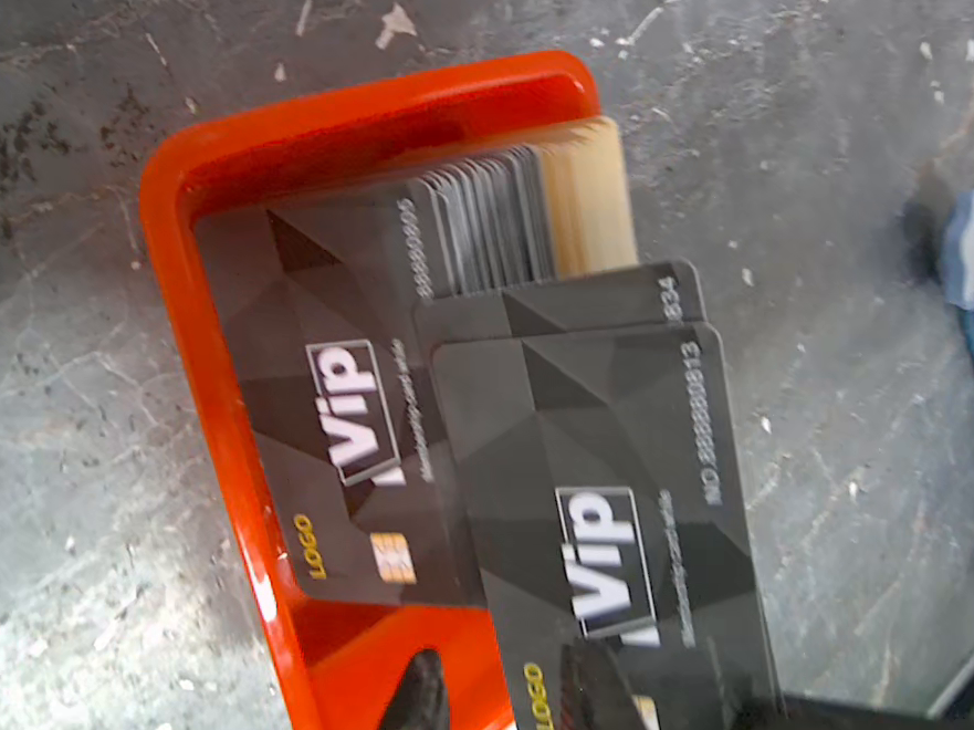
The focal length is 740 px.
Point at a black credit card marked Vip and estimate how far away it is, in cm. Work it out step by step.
Pixel: (604, 540)
Endpoints: (593, 487), (616, 635)
Apparent size = sqrt((616 - 593)^2 + (635 - 487)^2) = 150 px
True size ≈ 2.7 cm
Depth = focal length * true size / apparent size = 740 * 2.7 / 150 = 13.3 cm
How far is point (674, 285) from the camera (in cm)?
11.7
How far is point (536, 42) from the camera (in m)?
0.203
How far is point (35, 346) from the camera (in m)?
0.140
